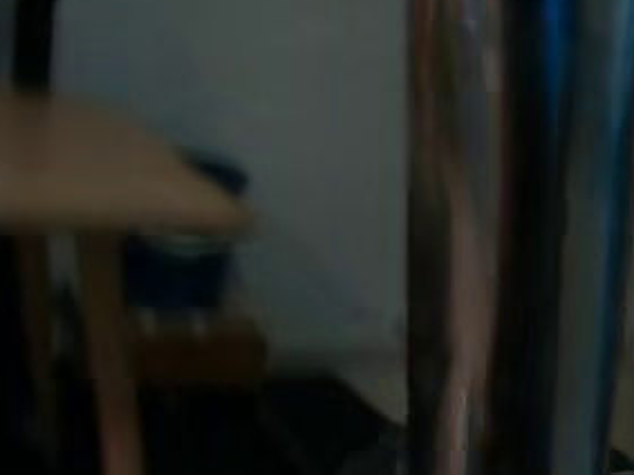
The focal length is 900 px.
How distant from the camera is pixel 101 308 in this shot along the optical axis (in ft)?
3.008

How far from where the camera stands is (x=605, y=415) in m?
0.066

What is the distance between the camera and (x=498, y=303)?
6.3 centimetres

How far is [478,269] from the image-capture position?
2.50 inches

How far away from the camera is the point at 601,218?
63 mm

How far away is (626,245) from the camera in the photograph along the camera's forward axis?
6.5 centimetres

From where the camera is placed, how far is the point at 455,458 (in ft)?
0.217

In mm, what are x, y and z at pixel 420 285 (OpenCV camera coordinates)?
(8, 4, 68)

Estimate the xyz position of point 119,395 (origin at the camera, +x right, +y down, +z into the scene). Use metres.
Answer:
(-0.202, 0.164, 0.931)

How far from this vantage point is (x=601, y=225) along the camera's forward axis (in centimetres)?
6.3

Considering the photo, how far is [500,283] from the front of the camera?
6.3cm
